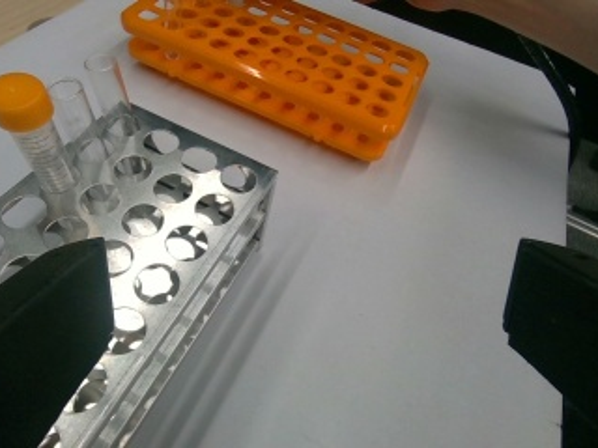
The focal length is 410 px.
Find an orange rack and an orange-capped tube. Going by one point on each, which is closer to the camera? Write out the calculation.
Orange rack: pixel (275, 56), depth ≈ 32.3 cm
Orange-capped tube: pixel (15, 98), depth ≈ 14.6 cm
Depths: 14.6 < 32.3
Closer: orange-capped tube
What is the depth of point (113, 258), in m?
0.17
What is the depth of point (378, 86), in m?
0.32
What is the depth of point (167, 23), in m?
0.33
